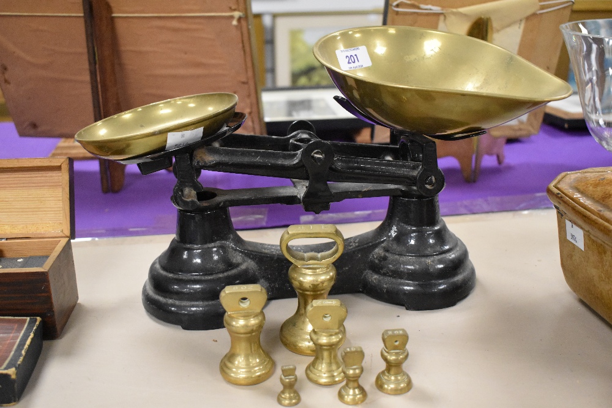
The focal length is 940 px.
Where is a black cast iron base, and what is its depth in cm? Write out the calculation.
Pixel: (363, 265)
Edges: (150, 274), (466, 255)
Span in pixels = √((466 - 150)² + (274 - 255)²) = 317 px
Physical span ≈ 31.0 cm
Depth = focal length × physical span / span in pixels = 940 × 31.0 / 317 = 91.9 cm
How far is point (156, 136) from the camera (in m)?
0.82
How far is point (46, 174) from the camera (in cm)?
93.4
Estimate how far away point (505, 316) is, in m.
0.92
